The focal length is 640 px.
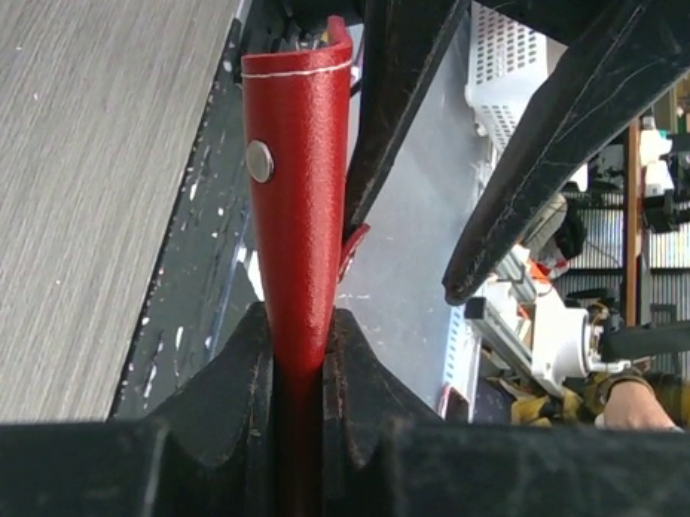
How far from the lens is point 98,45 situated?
0.340m

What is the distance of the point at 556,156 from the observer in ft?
0.420

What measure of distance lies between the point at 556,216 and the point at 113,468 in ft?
12.813

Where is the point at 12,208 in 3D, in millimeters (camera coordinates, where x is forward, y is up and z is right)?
(296, 24, -159)

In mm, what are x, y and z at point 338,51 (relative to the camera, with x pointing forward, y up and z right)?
(92, 30, -1)

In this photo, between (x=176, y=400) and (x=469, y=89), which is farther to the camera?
(x=469, y=89)

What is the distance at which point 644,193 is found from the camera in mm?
2908

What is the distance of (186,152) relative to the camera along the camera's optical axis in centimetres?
40.1

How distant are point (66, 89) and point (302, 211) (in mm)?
276

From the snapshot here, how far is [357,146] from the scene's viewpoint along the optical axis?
5.37 inches

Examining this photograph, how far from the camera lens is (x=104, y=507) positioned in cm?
3.2

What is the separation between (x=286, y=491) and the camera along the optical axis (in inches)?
4.23

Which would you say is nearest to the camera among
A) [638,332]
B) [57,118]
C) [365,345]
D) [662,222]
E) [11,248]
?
[365,345]

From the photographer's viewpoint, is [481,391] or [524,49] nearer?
[524,49]

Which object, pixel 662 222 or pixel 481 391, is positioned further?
pixel 662 222

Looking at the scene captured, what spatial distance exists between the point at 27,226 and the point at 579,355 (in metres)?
0.905

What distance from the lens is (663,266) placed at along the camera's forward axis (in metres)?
3.442

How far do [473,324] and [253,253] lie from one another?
0.460 meters

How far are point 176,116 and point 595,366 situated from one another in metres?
0.876

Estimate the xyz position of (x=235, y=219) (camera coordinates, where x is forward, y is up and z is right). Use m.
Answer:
(0.441, 0.028, -0.076)

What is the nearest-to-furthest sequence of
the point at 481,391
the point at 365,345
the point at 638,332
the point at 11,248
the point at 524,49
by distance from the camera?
the point at 365,345, the point at 11,248, the point at 524,49, the point at 481,391, the point at 638,332

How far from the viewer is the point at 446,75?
79.8cm

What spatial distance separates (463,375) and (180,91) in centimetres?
55.9
